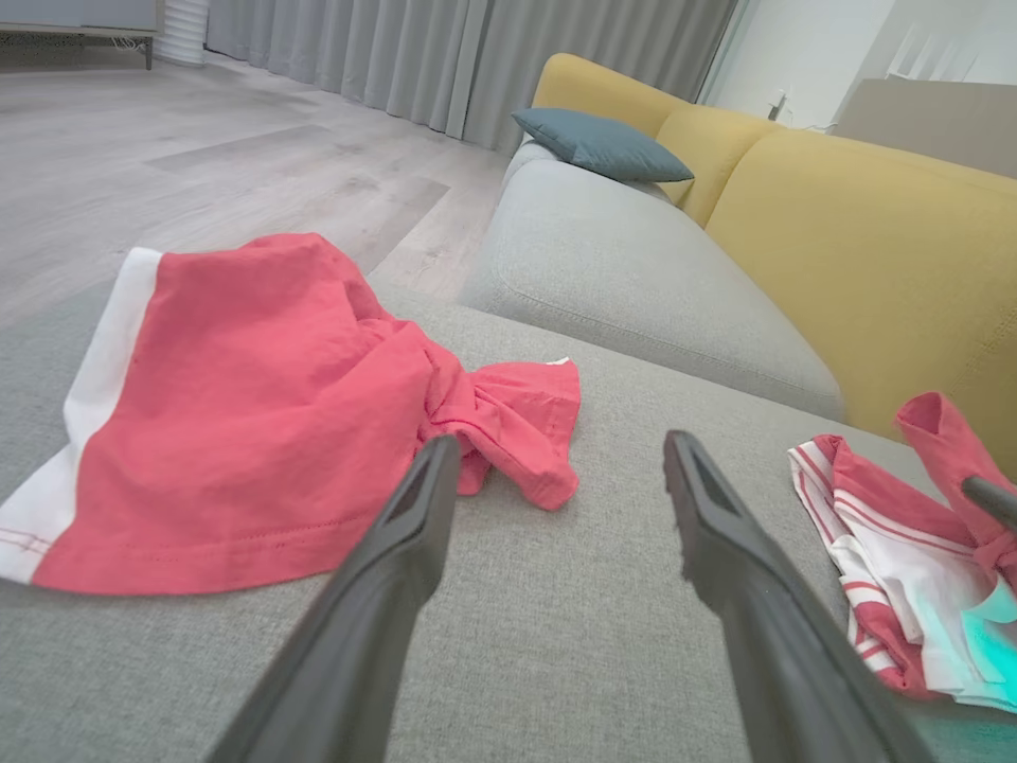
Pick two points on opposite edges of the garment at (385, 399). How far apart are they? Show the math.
Actual span ≈ 25.0 cm
Edges: (67, 431), (578, 381)
Apparent span = √((578 − 67)² + (431 − 381)²) = 513 px
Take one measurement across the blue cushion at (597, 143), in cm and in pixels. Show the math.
Actual span ≈ 65.2 cm
Edges: (513, 114), (692, 177)
Apparent span = √((692 − 513)² + (177 − 114)²) = 190 px
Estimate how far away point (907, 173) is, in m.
0.845
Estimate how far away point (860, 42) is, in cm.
161.7
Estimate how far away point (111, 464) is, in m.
0.190
